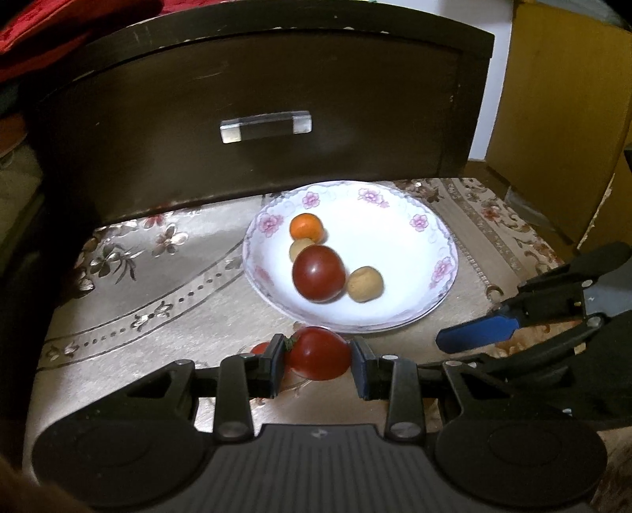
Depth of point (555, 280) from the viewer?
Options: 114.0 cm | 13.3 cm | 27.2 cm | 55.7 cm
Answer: 13.3 cm
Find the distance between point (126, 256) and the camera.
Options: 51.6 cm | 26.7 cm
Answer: 26.7 cm
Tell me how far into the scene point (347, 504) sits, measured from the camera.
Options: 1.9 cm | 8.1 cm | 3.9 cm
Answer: 3.9 cm
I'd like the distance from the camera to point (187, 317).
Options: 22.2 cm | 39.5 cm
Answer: 22.2 cm
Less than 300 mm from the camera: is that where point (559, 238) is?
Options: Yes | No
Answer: No
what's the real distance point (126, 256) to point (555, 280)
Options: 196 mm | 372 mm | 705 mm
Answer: 372 mm
